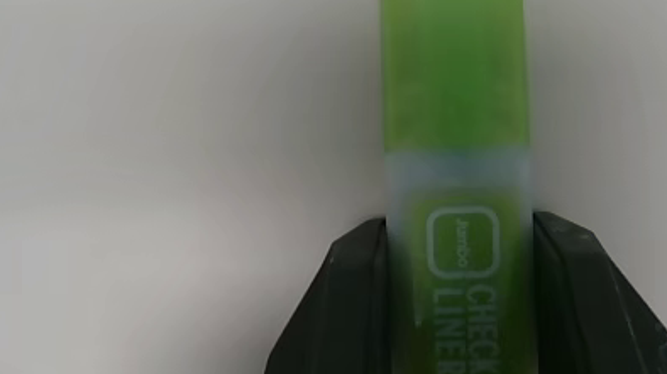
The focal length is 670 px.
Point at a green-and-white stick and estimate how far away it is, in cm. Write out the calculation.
Position in the image: (454, 197)
Endpoints: (390, 234), (531, 228)
Span in the image = sqrt((531 - 390)^2 + (234 - 228)^2) = 141 px
Actual span ≈ 2.3 cm
Distance = focal length * actual span / span in the image = 670 * 2.3 / 141 = 10.9 cm
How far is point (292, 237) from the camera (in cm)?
12.4
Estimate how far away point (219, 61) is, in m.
0.13
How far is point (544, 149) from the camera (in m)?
0.12
